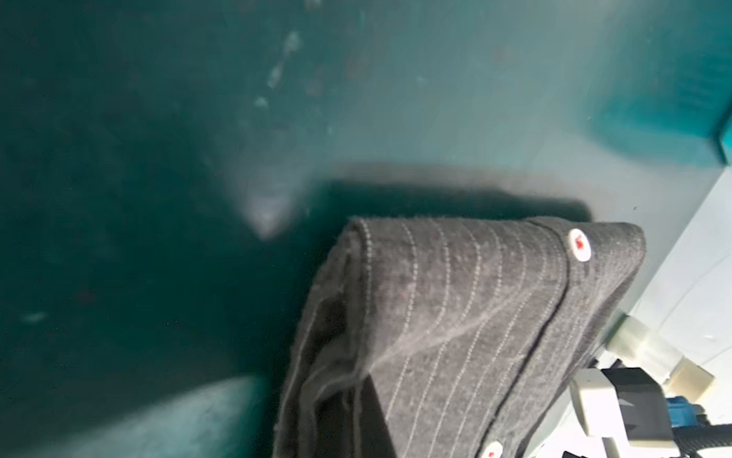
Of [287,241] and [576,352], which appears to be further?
[576,352]

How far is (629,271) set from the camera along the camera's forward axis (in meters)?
0.19

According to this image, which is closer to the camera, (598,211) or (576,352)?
(576,352)

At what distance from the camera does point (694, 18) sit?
15.9cm

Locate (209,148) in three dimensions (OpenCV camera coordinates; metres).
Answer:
(-0.025, -0.012, 0.055)

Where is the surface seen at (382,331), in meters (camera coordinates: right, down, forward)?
(0.003, 0.020, 0.077)

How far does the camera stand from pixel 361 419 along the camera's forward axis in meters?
0.08

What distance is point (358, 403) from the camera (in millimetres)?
83

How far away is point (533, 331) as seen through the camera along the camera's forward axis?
0.432 ft

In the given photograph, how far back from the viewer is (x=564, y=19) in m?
0.10

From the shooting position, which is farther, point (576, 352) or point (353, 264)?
point (576, 352)

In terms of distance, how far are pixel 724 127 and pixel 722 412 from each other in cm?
43.7

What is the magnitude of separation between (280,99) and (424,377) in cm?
8.5

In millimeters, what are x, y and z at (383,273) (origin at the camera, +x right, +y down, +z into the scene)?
(4, 8, 76)

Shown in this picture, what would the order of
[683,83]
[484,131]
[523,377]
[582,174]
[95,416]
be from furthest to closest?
[683,83]
[582,174]
[523,377]
[484,131]
[95,416]

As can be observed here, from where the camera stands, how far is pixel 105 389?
6.5 cm

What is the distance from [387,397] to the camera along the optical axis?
100 mm

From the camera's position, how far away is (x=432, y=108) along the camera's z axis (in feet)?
0.27

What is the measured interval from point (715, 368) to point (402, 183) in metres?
0.71

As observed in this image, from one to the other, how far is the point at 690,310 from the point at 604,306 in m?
0.54

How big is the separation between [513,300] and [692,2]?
5.91 inches

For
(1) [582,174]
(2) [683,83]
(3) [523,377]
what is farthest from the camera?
(2) [683,83]

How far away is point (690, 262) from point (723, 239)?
0.162 ft
